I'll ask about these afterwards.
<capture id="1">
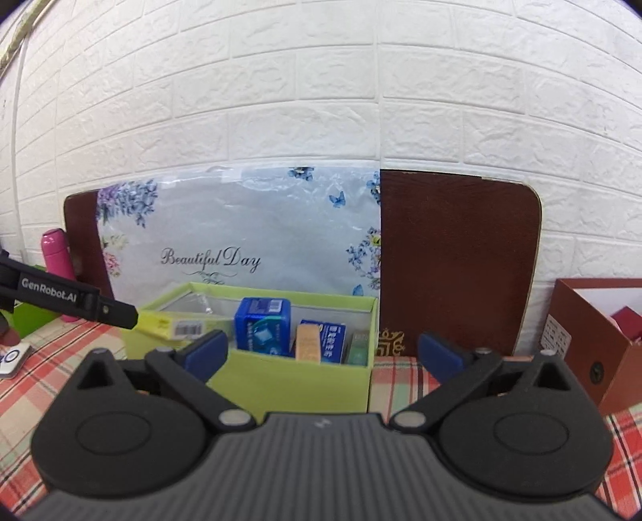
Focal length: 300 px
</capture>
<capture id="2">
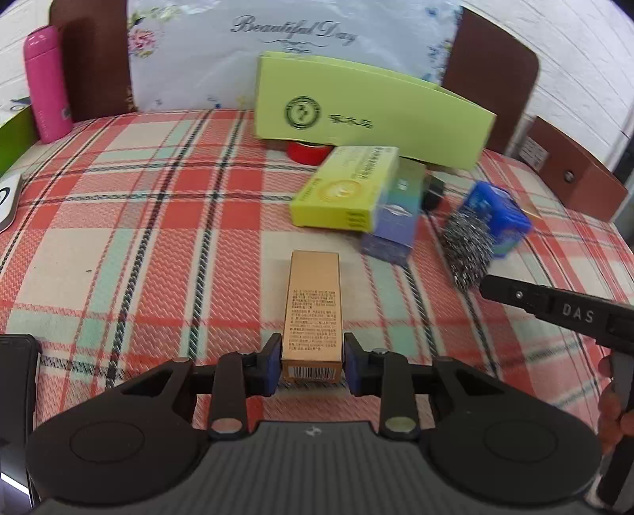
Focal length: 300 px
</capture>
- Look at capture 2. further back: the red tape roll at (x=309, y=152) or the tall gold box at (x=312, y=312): the red tape roll
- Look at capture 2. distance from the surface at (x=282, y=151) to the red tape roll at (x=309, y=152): 3.5 cm
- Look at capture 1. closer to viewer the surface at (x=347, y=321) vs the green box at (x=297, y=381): the green box at (x=297, y=381)
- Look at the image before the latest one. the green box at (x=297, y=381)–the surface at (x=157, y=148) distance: 39.7 cm
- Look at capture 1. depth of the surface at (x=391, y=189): 33.1 cm
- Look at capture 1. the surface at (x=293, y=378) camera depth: 23.5 cm
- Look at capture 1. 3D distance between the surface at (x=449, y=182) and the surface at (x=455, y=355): 27.1 cm
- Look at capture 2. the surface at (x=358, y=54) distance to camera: 34.1 cm
